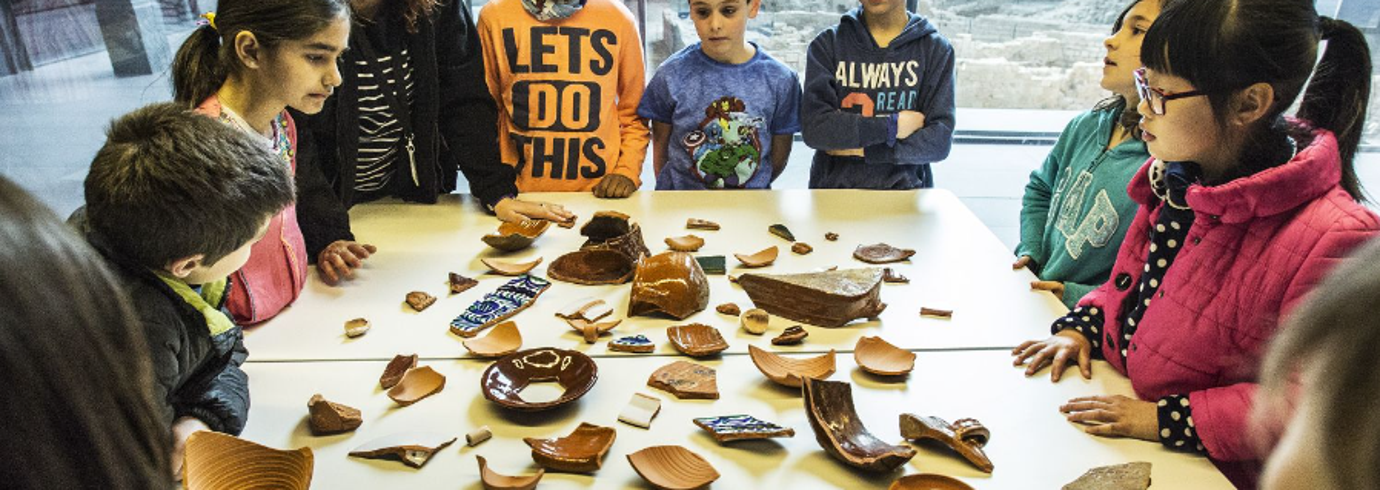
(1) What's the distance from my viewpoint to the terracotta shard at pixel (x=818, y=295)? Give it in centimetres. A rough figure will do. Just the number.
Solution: 176
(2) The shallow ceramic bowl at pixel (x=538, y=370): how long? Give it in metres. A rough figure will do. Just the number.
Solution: 0.17
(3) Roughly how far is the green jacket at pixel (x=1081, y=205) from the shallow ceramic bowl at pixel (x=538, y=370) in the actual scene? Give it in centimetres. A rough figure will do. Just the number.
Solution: 109
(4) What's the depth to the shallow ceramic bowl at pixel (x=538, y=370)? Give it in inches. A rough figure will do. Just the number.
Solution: 62
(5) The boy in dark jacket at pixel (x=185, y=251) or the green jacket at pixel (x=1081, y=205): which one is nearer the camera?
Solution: boy in dark jacket
